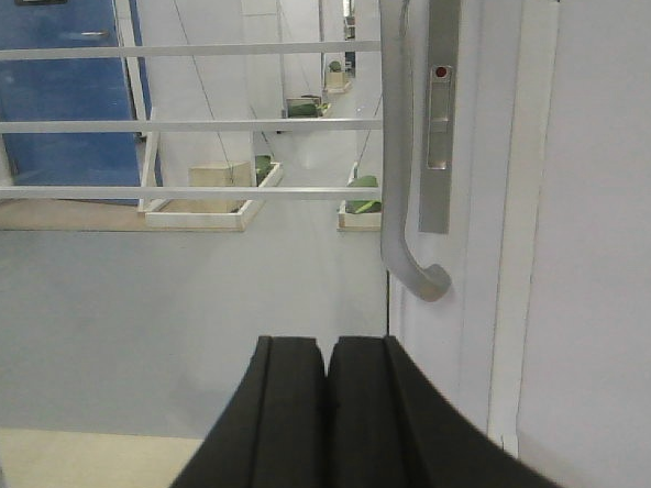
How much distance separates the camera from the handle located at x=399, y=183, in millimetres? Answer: The camera is 450 mm from the handle located at x=399, y=183.
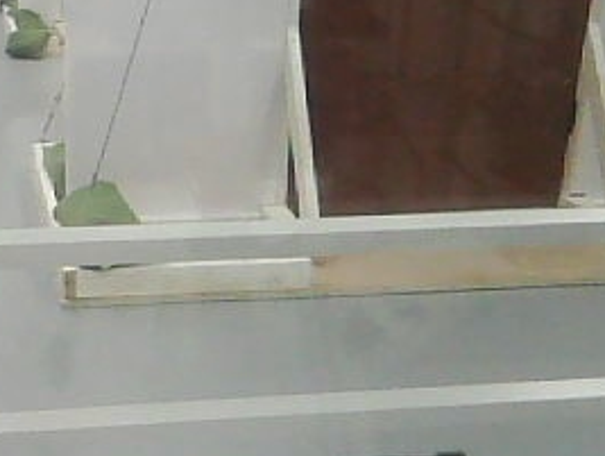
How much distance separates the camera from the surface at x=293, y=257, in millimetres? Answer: The camera is 374 mm from the surface at x=293, y=257.
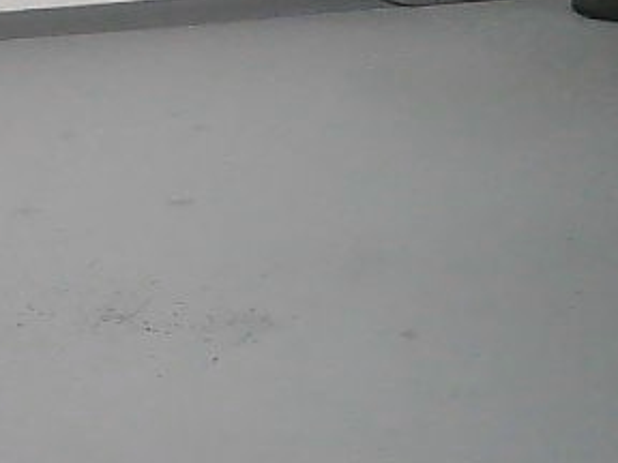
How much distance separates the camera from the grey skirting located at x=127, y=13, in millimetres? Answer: The camera is 3568 mm from the grey skirting located at x=127, y=13.
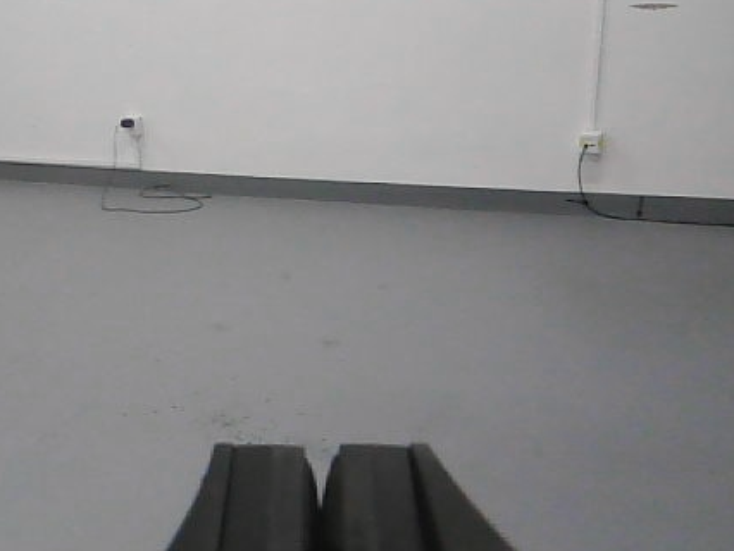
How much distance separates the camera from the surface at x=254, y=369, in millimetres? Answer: The camera is 2235 mm from the surface at x=254, y=369.
